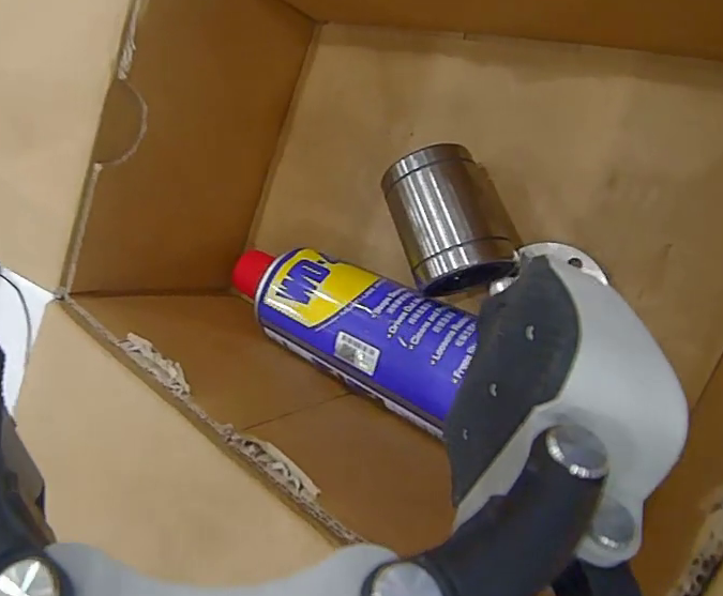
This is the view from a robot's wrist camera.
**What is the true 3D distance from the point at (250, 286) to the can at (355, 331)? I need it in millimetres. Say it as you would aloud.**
Ninety-two millimetres.

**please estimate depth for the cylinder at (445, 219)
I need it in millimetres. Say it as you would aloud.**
Two hundred seventy-three millimetres.

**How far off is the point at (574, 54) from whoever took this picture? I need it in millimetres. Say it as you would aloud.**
Two hundred ninety millimetres.

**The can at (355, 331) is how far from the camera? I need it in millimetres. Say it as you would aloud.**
Two hundred eighty-four millimetres.

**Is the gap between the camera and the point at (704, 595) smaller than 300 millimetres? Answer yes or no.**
Yes.

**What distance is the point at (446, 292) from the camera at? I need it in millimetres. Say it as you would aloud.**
Three hundred five millimetres.

